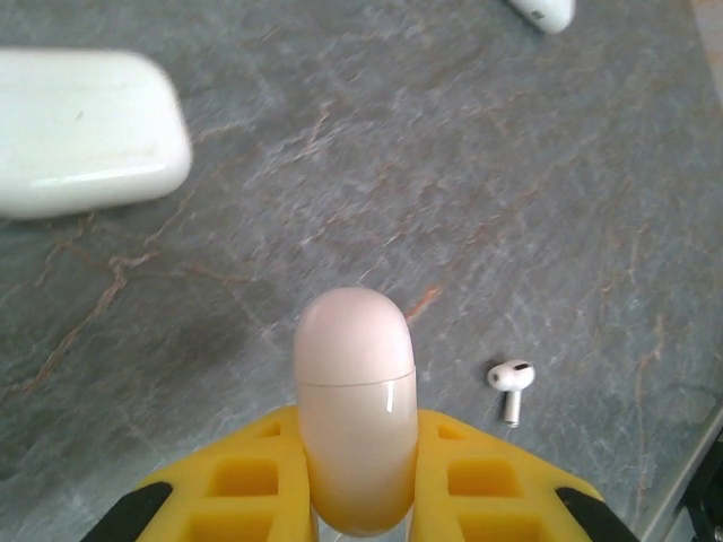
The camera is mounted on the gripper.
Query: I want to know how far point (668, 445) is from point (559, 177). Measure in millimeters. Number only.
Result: 210
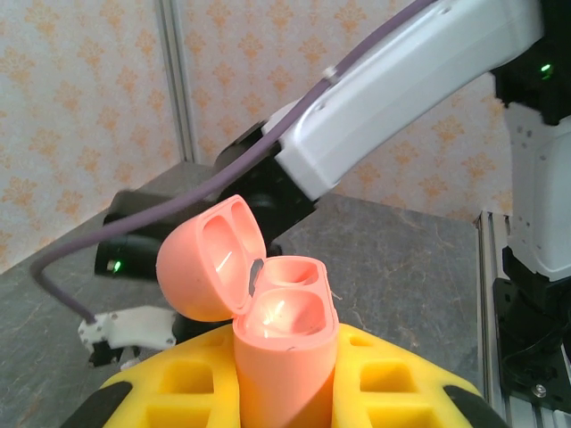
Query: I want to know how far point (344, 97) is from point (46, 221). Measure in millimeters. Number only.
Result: 638
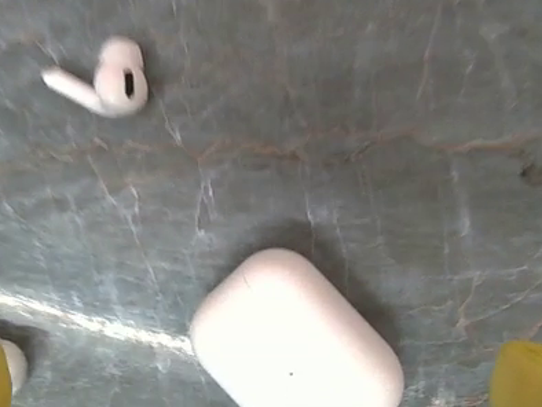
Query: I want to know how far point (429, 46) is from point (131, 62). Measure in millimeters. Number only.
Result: 86
